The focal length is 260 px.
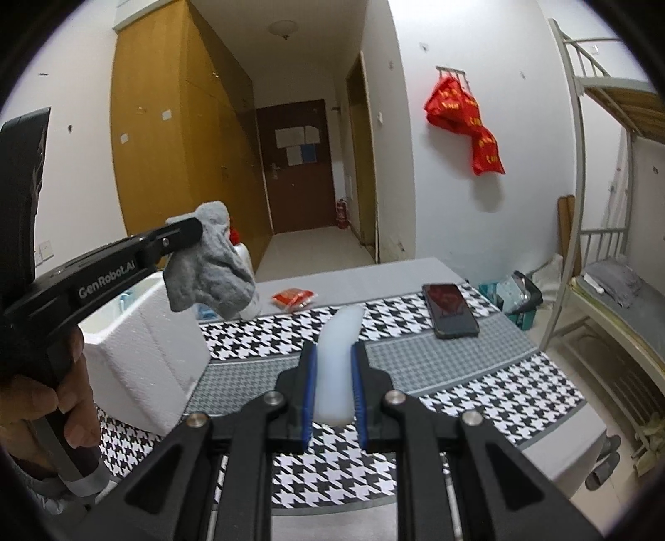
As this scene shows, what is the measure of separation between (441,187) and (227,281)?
1423 millimetres

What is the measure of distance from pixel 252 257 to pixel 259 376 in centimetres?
243.0

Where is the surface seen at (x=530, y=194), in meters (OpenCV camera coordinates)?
(1.407, -0.630, 1.332)

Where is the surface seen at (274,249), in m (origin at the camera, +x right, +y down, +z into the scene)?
(-0.779, -0.442, 3.301)

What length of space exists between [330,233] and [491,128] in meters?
2.760

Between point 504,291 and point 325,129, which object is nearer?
point 504,291

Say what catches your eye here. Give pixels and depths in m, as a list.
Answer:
- houndstooth table [457,400]: 0.266 m
- black phone [451,310]: 0.416 m
- red packet [293,298]: 0.499 m
- pale white soft strip [338,350]: 0.125 m

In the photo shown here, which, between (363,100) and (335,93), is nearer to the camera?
(363,100)

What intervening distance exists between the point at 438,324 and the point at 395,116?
4.717 feet

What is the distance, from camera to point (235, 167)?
86.29 inches

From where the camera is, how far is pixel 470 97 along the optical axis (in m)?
0.979

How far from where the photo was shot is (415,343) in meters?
0.376

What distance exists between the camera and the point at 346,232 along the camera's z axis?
364.5 centimetres

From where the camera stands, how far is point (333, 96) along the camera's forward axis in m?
3.100

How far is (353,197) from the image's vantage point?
10.056ft

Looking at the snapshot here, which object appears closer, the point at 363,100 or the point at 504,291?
the point at 504,291

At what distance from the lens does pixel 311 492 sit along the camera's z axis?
0.616ft

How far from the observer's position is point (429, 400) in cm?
27.6
